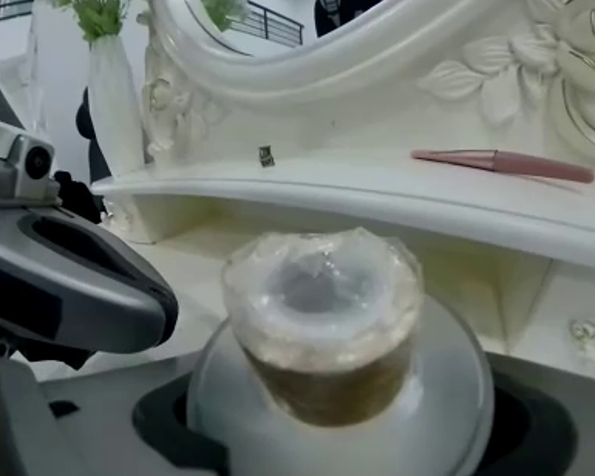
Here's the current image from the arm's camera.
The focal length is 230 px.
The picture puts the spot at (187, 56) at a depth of 9.5 inches.
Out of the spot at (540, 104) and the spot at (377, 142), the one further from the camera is the spot at (377, 142).
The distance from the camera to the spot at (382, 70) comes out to 5.7 inches.
